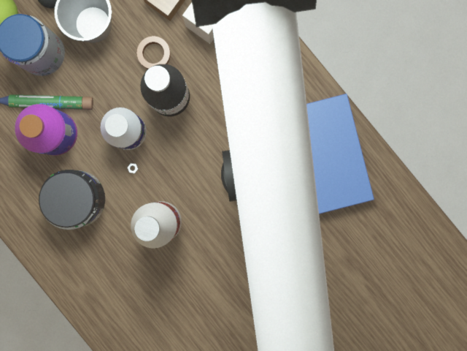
**Please tell me the depth of the jar @ (31,44) as seen from the camera. Use meters.**
1.2 metres

**Say the depth of the cup @ (84,19). Use meters.**
1.4 metres

**Not the pixel distance, the real one: how far is the cup @ (84,19) from the surface at (320,104)? Use meters.**
0.4 metres

**What distance separates the bottle @ (45,130) from the camera? Use meters.**
1.2 metres

**Which would the camera see as farther away: the surface at (320,104) or the surface at (357,91)?**
The surface at (357,91)

